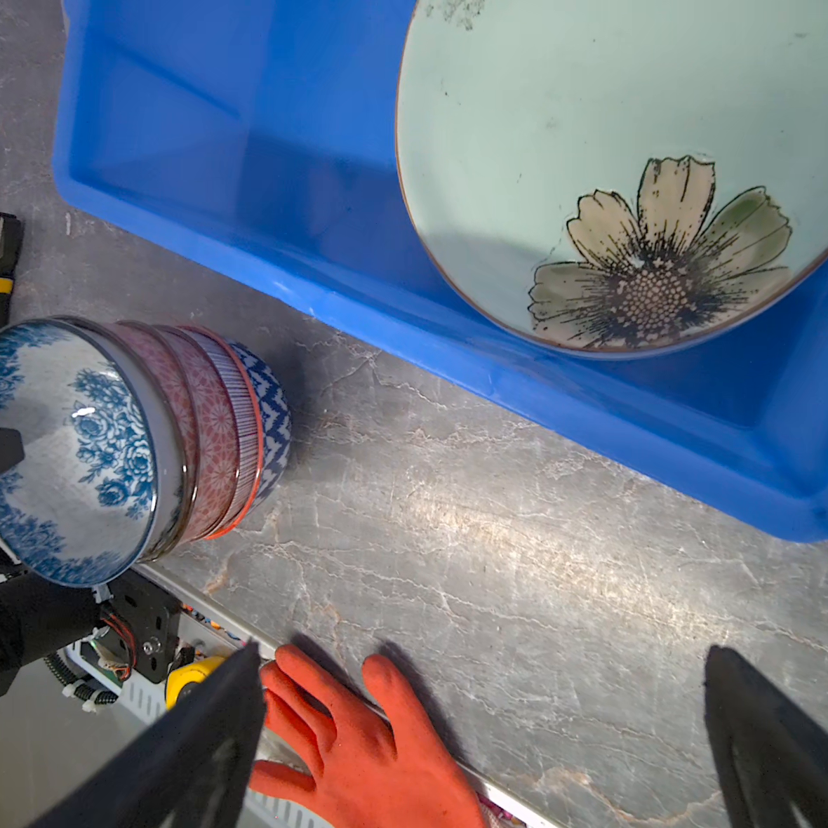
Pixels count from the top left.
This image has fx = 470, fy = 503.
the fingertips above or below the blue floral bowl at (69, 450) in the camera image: below
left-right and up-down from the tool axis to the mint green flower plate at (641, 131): 2.6 in right and 3.7 in up
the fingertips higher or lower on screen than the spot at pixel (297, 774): higher
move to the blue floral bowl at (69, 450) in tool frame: 8.7 in left, 1.9 in down and 6.2 in forward
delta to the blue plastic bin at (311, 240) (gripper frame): 4.0 in left, 1.7 in up and 9.5 in forward
